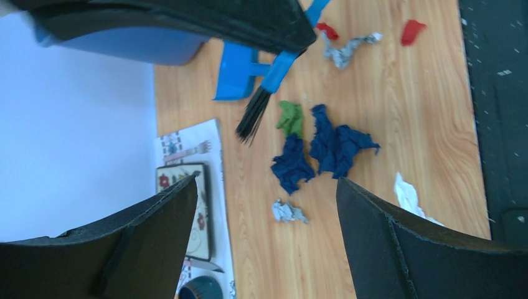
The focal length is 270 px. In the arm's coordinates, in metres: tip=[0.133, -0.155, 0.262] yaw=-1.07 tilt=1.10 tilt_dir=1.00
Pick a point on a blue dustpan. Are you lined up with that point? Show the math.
Blue dustpan: pixel (241, 68)
Where the gripper would land if it went straight down: (404, 168)
Error right in the image ≈ -0.295 m
Error up in the image ≈ 0.183 m
Image right, in the arm's axes = (cos(yaw), sin(yaw)) = (cos(-1.07), sin(-1.07)) = (0.480, -0.877)
Image up, in the arm's axes = (-sin(yaw), cos(yaw)) = (0.877, 0.480)
Move = error right · image right + error up · image up = -0.295 · (0.480, -0.877) + 0.183 · (0.877, 0.480) = (0.019, 0.347) m
New position = tip + move = (0.133, -0.155) + (0.019, 0.347) = (0.152, 0.192) m
Distance to move = √(0.019² + 0.347²) = 0.348 m
Lined up (within 0.02 m)? 0.348 ≥ 0.02, so no
